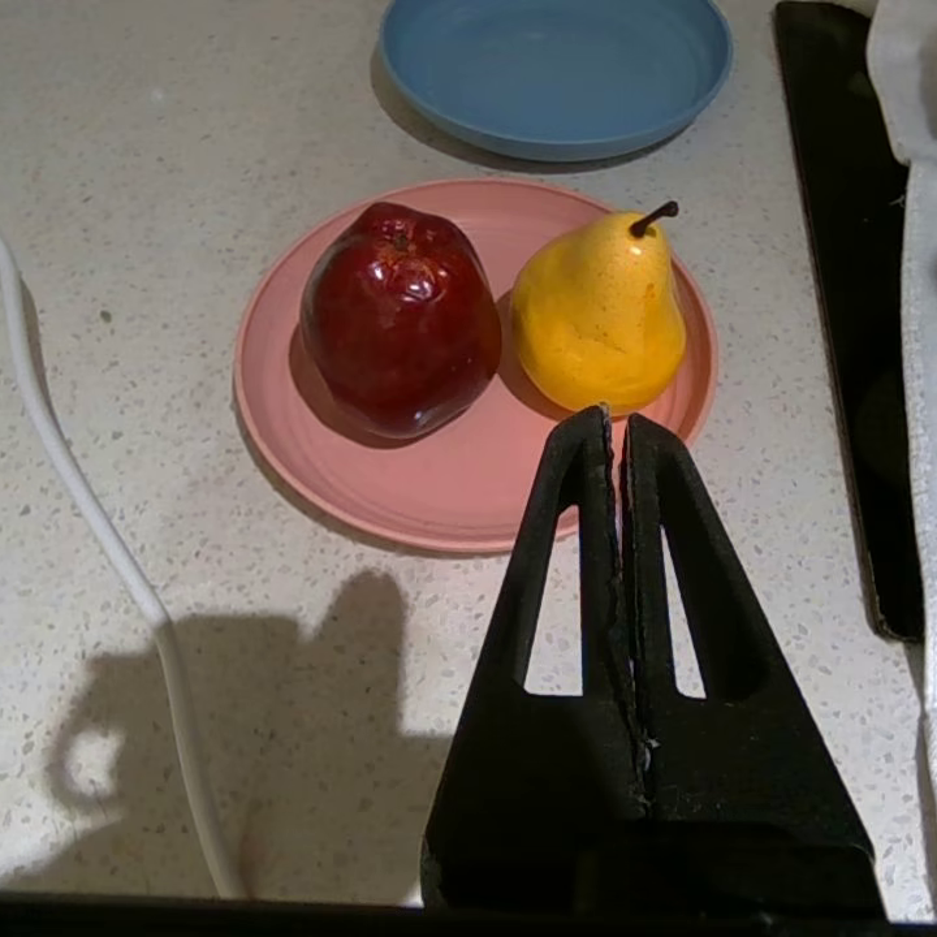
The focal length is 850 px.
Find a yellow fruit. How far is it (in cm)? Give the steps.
Location: (592, 301)
Edge pixels: (512, 317), (677, 305)
Size in pixels = √((677 - 512)² + (317 - 305)²) = 165 px
Physical size ≈ 6.3 cm
Distance from the camera = focal length × physical size / size in pixels = 850 × 6.3 / 165 = 32.5 cm
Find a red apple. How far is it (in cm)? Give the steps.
Location: (401, 333)
Edge pixels: (347, 229), (458, 415)
Size in pixels = √((458 - 347)² + (415 - 229)²) = 217 px
Physical size ≈ 7.8 cm
Distance from the camera = focal length × physical size / size in pixels = 850 × 7.8 / 217 = 30.6 cm
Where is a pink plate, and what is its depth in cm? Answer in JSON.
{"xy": [431, 492], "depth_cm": 33.5}
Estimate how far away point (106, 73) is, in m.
0.481
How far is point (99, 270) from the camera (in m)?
0.399
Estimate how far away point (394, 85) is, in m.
0.488
